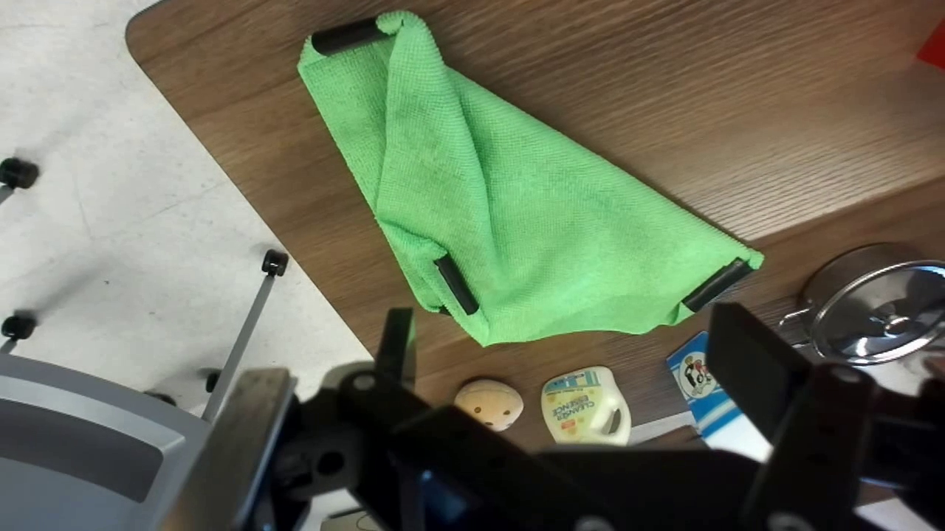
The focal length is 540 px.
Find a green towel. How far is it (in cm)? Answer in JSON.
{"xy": [579, 253], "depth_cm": 37.6}
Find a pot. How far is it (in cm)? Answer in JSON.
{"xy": [871, 314], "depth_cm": 38.1}
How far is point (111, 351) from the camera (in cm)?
150.6
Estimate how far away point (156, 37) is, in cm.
29.2
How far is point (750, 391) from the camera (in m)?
0.139
